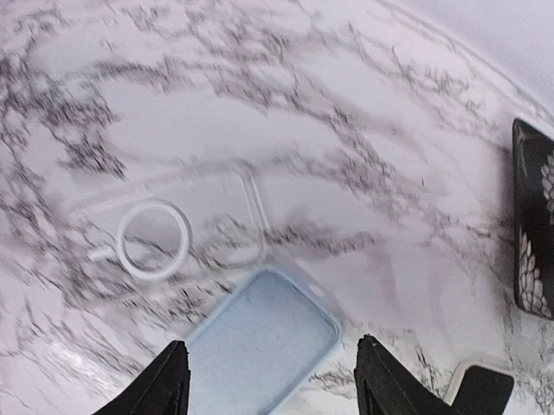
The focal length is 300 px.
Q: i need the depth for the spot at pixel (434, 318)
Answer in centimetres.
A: It's about 19.3cm away.
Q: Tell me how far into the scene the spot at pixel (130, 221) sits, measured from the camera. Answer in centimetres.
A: I'd say 20.0cm.
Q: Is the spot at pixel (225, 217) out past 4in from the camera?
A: Yes.
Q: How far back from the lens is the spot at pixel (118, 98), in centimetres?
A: About 22.7cm.
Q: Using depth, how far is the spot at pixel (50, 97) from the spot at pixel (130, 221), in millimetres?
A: 167mm or so.
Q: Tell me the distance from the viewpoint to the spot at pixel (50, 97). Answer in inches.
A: 8.9in from the camera.
